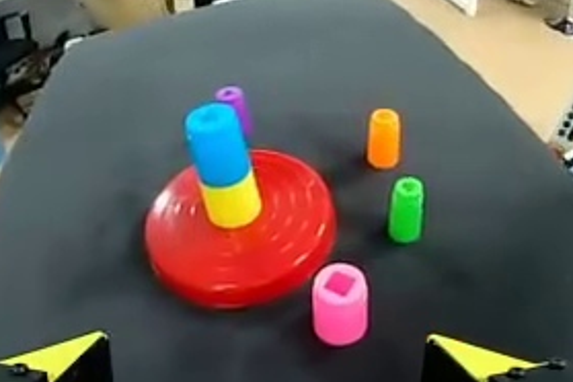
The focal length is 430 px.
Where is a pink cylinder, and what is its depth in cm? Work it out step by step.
Location: (337, 286)
Opposite edges: (313, 304), (366, 304)
Size in the image = 366 − 313 = 53 px
Physical size ≈ 3.5 cm
Distance = focal length × physical size / size in the image = 430 × 3.5 / 53 = 28.4 cm
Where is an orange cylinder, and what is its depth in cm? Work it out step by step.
Location: (383, 124)
Opposite edges: (384, 109), (384, 169)
Size in the image = 169 − 109 = 60 px
Physical size ≈ 6.0 cm
Distance = focal length × physical size / size in the image = 430 × 6.0 / 60 = 43.0 cm
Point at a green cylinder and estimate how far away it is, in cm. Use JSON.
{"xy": [405, 196], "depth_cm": 32.7}
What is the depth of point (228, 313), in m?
0.332
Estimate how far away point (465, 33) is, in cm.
239.4
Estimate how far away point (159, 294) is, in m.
0.354
